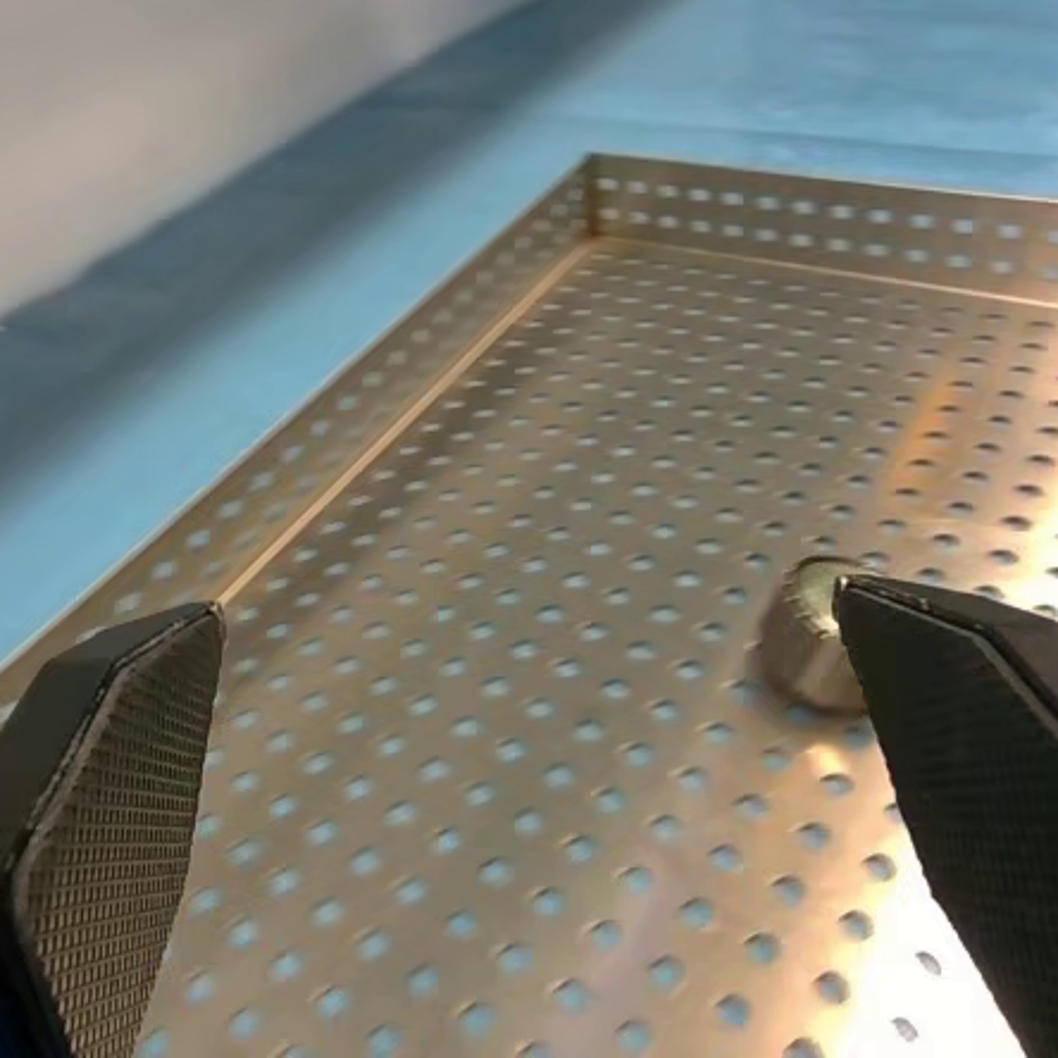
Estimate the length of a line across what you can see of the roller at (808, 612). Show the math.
Actual size ≈ 4.0 cm
Edge pixels: (807, 706), (809, 558)
Size in the image = √((809 − 807)² + (706 − 558)²) = 148 px
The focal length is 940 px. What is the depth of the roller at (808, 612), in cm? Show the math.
Distance = focal length × actual size ÷ size in the image = 940 × 4.0 ÷ 148 = 25.4 cm
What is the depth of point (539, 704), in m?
0.259
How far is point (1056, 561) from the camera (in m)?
0.264
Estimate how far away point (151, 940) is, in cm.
8.1
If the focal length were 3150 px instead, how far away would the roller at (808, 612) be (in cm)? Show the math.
Distance = focal length × actual size ÷ size in the image = 3150 × 4.0 ÷ 148 = 85.1 cm
